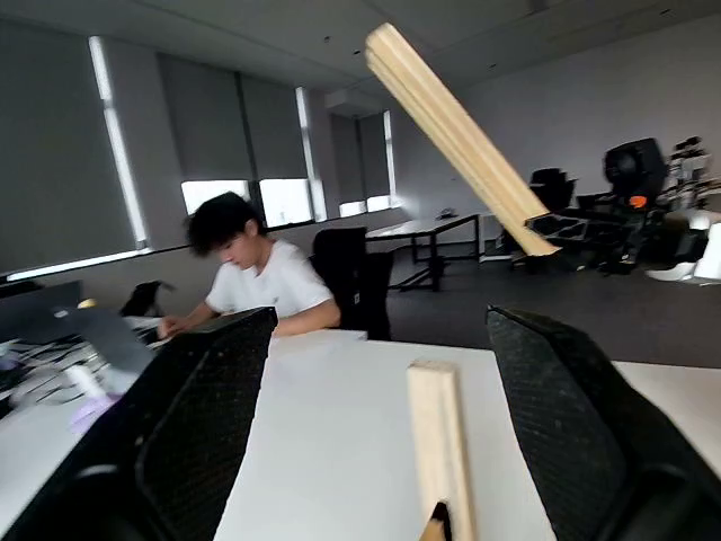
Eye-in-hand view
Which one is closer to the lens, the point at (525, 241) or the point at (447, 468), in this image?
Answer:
point at (447, 468)
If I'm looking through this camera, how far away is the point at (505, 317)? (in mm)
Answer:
88
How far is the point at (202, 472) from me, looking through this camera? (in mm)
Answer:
61
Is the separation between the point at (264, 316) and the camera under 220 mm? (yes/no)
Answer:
yes
